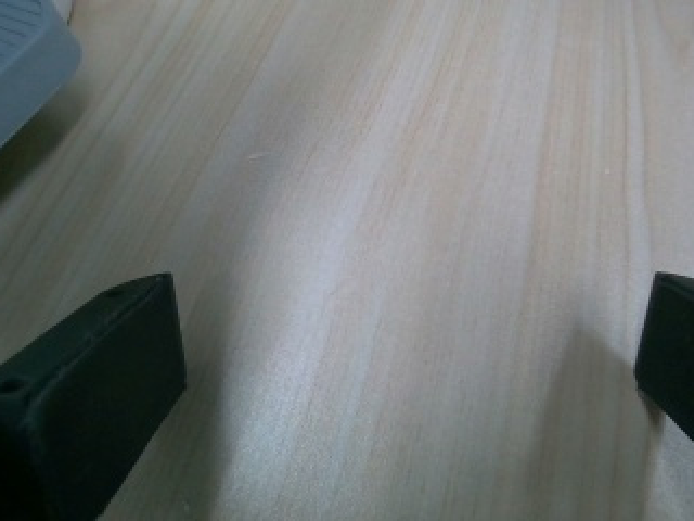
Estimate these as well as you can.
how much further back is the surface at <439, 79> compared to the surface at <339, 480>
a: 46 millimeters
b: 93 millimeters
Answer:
a
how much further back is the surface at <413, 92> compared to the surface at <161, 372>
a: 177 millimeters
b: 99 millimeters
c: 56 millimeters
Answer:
c
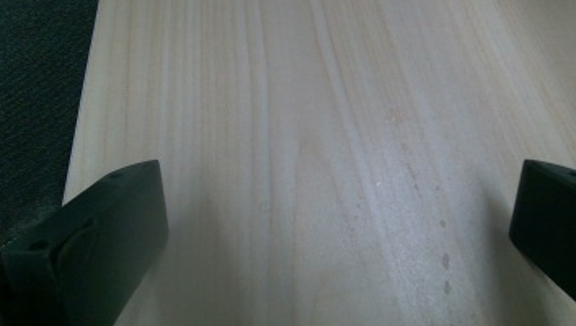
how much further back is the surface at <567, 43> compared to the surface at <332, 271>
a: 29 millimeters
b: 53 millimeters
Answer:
a
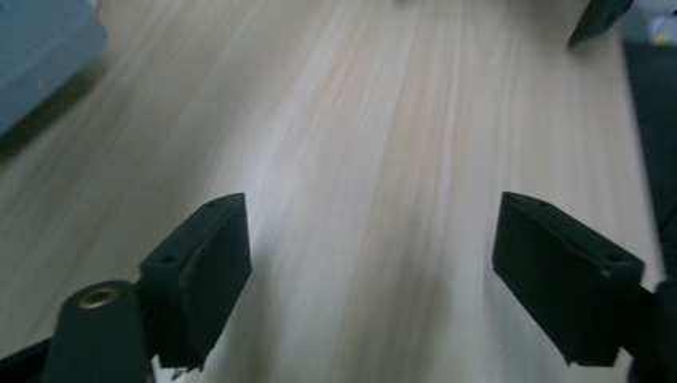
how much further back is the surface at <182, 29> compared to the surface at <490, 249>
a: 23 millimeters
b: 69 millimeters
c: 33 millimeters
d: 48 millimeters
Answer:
c
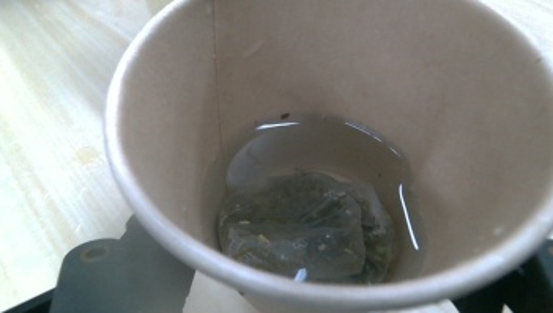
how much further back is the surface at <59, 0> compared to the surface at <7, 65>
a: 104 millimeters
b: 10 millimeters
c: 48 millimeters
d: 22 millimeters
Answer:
c
